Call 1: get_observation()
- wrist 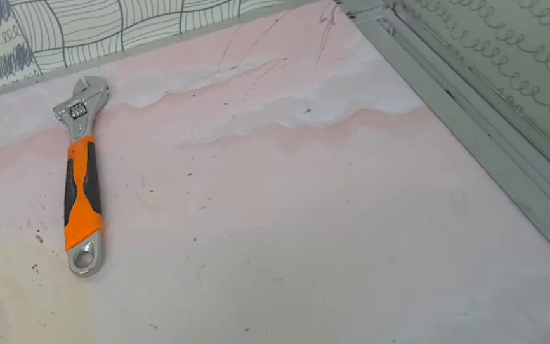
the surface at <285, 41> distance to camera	0.432 m
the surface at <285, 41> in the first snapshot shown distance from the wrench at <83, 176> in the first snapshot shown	0.233 m
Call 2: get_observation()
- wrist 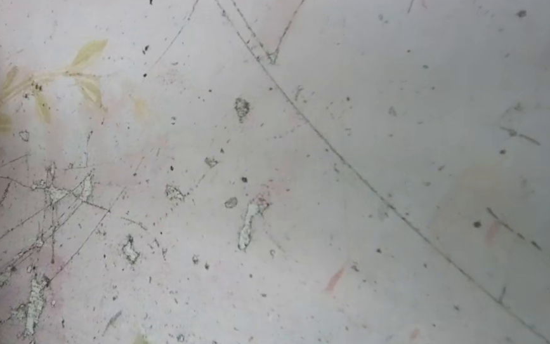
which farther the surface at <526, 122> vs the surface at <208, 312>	the surface at <208, 312>
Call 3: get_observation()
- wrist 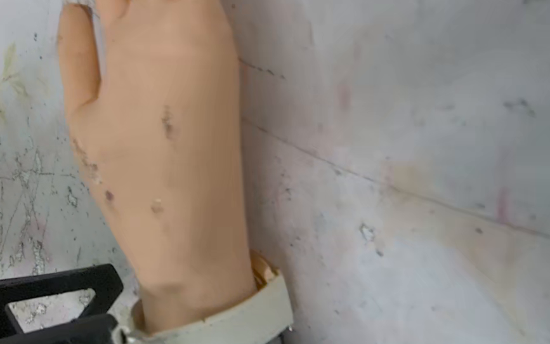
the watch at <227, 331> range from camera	0.138 m
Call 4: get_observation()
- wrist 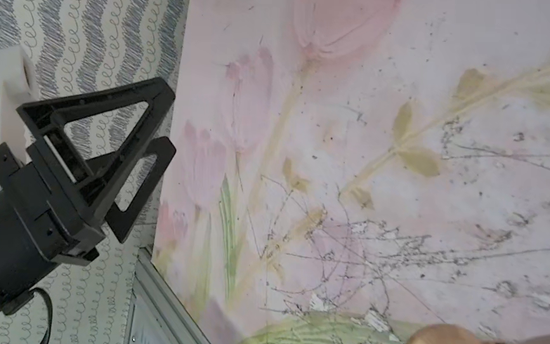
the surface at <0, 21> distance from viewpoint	0.430 m
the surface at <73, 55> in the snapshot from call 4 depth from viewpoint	0.499 m
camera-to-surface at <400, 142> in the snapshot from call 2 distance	0.178 m
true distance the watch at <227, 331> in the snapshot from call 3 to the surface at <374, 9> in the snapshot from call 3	0.101 m
